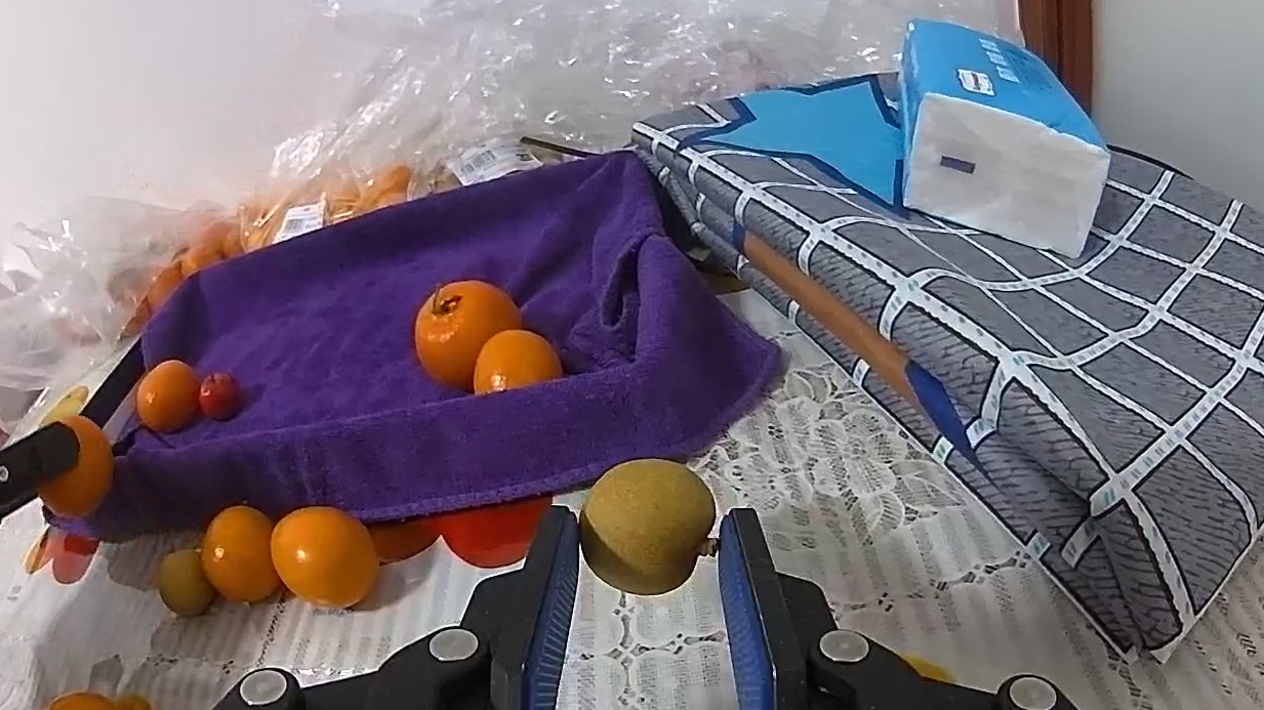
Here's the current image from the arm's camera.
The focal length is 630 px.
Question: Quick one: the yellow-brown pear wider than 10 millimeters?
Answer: yes

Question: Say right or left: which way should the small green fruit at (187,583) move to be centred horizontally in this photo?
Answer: right

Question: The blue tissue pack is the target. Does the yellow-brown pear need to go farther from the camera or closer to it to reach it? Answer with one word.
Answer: farther

